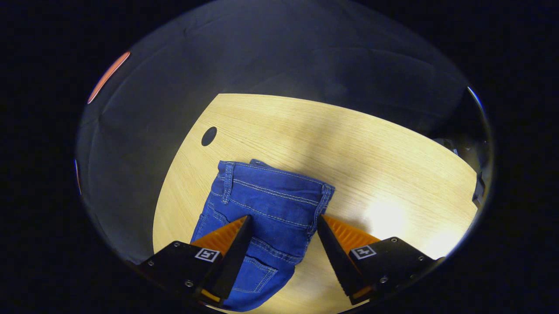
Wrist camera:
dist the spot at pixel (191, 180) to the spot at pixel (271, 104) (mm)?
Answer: 248 mm
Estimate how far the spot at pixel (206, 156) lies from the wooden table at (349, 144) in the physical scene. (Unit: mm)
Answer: 261 mm
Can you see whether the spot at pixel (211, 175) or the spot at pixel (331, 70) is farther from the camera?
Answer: the spot at pixel (331, 70)
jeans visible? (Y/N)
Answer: Y
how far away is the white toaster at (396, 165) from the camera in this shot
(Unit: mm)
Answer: This photo doesn't show any white toaster.
